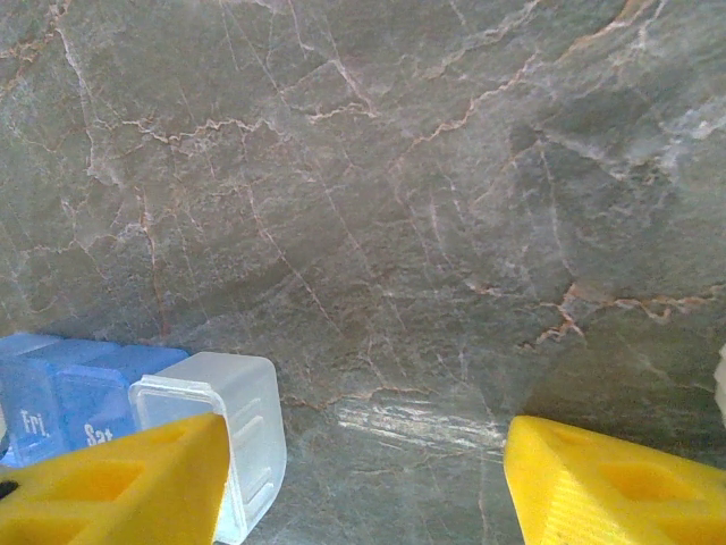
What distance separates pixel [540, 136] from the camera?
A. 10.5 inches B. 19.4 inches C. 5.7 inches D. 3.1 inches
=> D.
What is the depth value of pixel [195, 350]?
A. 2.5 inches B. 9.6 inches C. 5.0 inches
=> C.
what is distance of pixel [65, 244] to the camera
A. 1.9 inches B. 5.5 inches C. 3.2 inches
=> B.
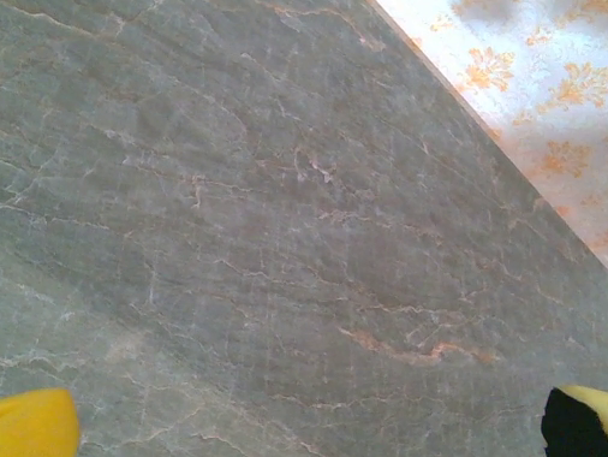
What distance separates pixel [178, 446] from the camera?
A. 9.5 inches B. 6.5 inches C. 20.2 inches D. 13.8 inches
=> A.
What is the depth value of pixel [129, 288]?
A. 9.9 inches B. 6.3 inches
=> A.
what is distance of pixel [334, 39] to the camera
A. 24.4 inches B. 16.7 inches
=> B.
